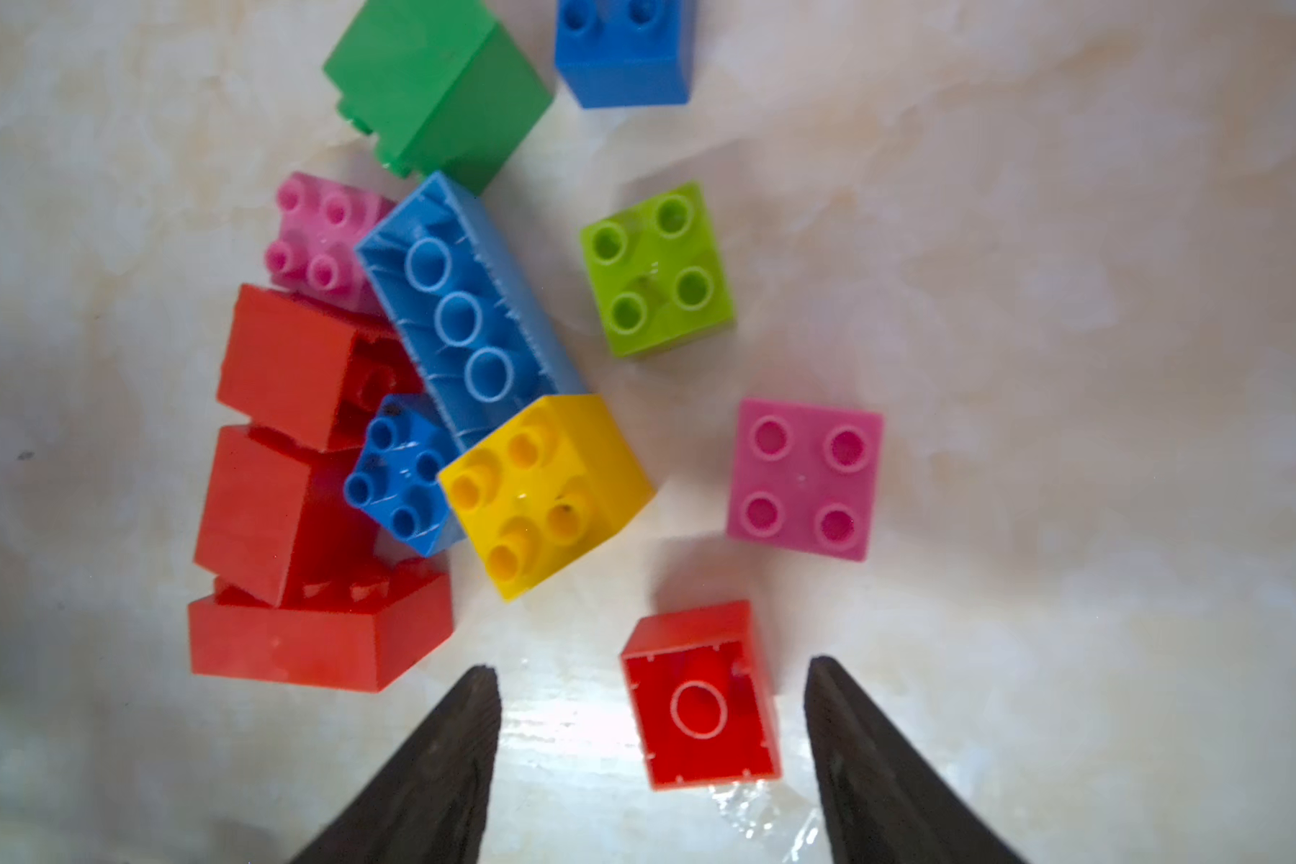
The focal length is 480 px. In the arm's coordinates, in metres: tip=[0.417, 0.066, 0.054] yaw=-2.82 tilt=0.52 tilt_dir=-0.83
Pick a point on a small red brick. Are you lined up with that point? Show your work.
Small red brick: at (700, 700)
Where the gripper would land: (676, 640)
Offset right in the image ≈ 0.006 m
Offset up in the image ≈ -0.014 m
Image right, in the arm's axes = (cos(yaw), sin(yaw)) = (cos(-2.82), sin(-2.82)) = (-0.949, -0.316)
Image up, in the arm's axes = (-sin(yaw), cos(yaw)) = (0.316, -0.949)
Move = offset right × image right + offset up × image up = 0.006 × (-0.949, -0.316) + (-0.014) × (0.316, -0.949) = (-0.010, 0.011) m
Target = tip + move = (0.417, 0.066) + (-0.010, 0.011) = (0.407, 0.077) m
Length of the move = √((-0.010)² + 0.011²) = 0.015 m
Lined up (within 0.02 m)? 0.015 < 0.02, so yes
